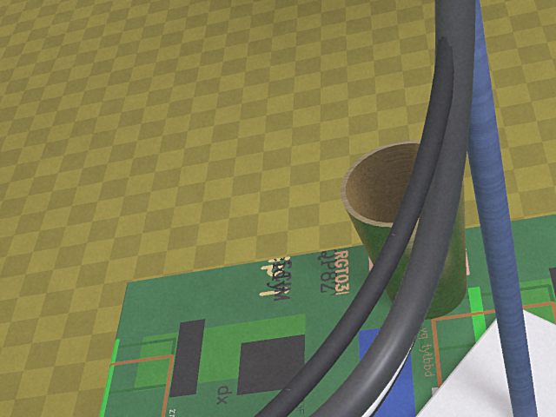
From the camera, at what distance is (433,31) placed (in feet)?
6.277

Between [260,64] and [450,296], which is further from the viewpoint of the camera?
[260,64]

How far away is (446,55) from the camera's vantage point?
0.288m

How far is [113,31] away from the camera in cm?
230.1

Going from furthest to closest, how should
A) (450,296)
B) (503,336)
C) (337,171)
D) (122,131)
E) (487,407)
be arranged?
(122,131), (337,171), (450,296), (487,407), (503,336)

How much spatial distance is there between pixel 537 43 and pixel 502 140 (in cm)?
28.9

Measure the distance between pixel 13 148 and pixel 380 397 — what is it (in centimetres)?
184.1

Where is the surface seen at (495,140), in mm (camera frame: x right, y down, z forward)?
(78, -25, 321)

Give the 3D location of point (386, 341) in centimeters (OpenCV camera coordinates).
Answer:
(3.9, 4.9, 32.5)

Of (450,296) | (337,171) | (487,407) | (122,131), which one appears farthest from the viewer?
(122,131)

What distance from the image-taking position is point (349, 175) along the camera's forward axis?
504mm

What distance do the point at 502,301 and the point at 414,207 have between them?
101 millimetres

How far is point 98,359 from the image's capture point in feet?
4.958

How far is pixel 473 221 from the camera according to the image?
149.9 centimetres

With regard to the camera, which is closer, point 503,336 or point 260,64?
point 503,336

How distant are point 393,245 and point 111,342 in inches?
50.64

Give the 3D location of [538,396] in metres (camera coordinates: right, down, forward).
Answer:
(0.135, 0.098, 0.462)

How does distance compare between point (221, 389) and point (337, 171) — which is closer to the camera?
point (221, 389)

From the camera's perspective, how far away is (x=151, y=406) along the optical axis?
0.546m

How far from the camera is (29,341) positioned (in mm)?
1586

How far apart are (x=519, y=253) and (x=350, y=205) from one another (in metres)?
0.125

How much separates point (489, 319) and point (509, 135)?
1.154 meters

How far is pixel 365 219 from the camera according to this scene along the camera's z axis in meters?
0.477
